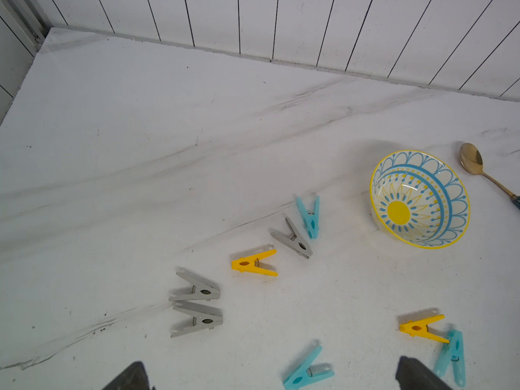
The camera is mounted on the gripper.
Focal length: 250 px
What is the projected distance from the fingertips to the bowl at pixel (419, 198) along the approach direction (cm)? Approximately 26.0 centimeters
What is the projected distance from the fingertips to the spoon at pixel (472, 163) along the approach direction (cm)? Approximately 31.4 centimeters
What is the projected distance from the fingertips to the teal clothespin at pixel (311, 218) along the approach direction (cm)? Approximately 23.4 centimeters
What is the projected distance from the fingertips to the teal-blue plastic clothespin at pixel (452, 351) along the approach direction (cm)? Approximately 13.5 centimeters
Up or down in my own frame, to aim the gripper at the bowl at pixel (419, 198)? Down
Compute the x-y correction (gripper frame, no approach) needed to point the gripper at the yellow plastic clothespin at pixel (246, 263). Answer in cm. 2.3 centimeters left; 8.8 centimeters down
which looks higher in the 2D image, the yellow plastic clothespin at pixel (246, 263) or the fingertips The yellow plastic clothespin at pixel (246, 263)
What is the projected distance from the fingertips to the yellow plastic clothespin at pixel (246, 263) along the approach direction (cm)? Approximately 19.1 centimeters
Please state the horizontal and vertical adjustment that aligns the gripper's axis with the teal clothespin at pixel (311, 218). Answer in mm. 59 millimeters right; 51 millimeters down
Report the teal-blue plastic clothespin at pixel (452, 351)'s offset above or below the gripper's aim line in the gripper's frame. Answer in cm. 16.3 centimeters down
